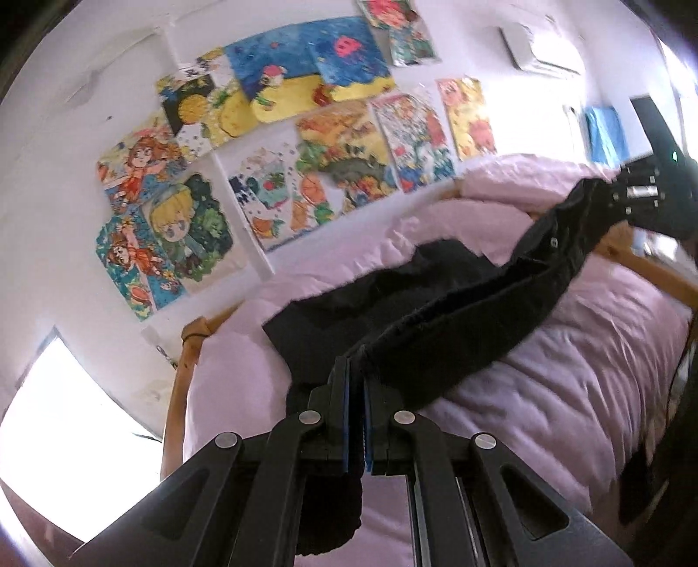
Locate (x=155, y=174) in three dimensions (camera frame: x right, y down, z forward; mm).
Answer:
(-595, -364, 593)

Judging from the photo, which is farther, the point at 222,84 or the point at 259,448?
the point at 222,84

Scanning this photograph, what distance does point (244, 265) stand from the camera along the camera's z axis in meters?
0.82

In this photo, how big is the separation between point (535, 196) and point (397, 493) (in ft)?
2.53

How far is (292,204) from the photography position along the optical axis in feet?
2.62

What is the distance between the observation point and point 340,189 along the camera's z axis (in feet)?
2.75

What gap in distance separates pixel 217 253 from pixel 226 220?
0.11 meters

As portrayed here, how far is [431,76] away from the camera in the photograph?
2.448ft

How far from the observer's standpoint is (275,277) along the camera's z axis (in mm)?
785

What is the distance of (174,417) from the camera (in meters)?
0.46

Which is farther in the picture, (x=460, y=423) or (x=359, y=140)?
(x=359, y=140)

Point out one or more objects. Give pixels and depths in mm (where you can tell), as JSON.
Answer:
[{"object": "black garment", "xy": [458, 314]}, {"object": "pink bed", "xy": [545, 393], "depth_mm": 266}]

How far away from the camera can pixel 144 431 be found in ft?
3.04

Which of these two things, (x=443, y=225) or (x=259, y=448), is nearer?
(x=259, y=448)

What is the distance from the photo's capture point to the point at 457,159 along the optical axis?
0.93 meters

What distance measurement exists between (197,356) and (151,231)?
42.9 centimetres

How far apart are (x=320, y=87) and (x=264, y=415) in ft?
2.94

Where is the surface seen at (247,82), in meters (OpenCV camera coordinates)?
(-0.311, -0.638, 0.574)
